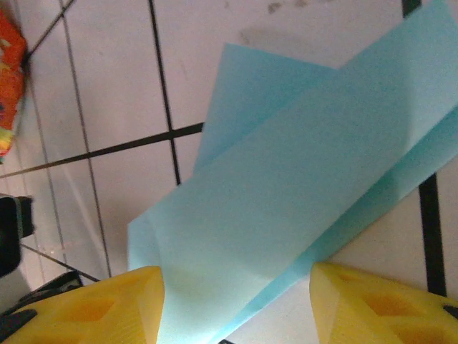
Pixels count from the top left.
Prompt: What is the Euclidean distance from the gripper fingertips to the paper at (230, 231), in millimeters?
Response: 17

